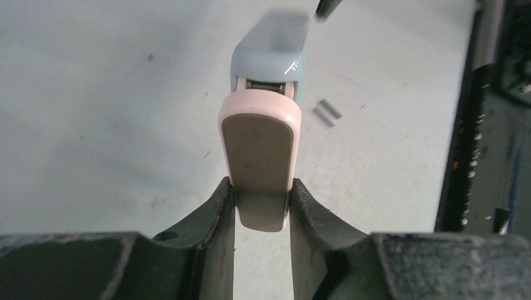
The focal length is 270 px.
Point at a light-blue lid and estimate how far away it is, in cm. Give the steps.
Position in the image: (270, 56)
Endpoints: (233, 51), (304, 57)
Size in pixels = √((304 - 233)² + (57 - 51)²) = 71 px
Actual size ≈ 2.5 cm
Depth = focal length · actual size / size in pixels = 270 · 2.5 / 71 = 9.5 cm
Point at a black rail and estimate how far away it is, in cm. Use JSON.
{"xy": [463, 125], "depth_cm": 32.1}
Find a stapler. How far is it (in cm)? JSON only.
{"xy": [260, 134], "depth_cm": 9.3}
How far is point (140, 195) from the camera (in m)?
0.213
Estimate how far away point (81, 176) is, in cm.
20.5
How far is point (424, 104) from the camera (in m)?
0.298
